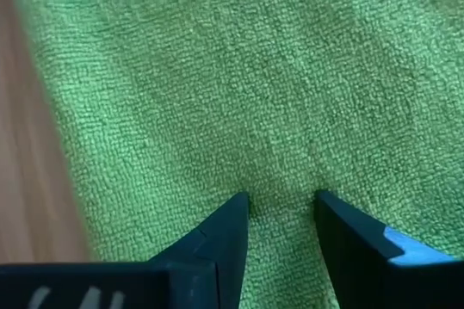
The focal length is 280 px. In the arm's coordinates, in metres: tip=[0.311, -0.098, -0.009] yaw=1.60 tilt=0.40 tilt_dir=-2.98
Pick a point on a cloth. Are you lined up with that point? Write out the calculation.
Cloth: pixel (280, 99)
Going straight down, the gripper lands at: (284, 203)
Offset right in the picture ≈ -0.002 m
Offset up in the picture ≈ 0.041 m
Picture right, in the arm's axes = (cos(yaw), sin(yaw)) = (cos(1.60), sin(1.60)) = (-0.029, 1.000)
Picture up, in the arm's axes = (-sin(yaw), cos(yaw)) = (-1.000, -0.029)
Move = offset right × picture right + offset up × picture up = -0.002 × (-0.029, 1.000) + 0.041 × (-1.000, -0.029) = (-0.041, -0.003) m
New position = tip + move = (0.311, -0.098) + (-0.041, -0.003) = (0.270, -0.101) m
Length of the move = √((-0.041)² + (-0.003)²) = 0.041 m
Lined up (within 0.02 m)? 0.041 ≥ 0.02, so no
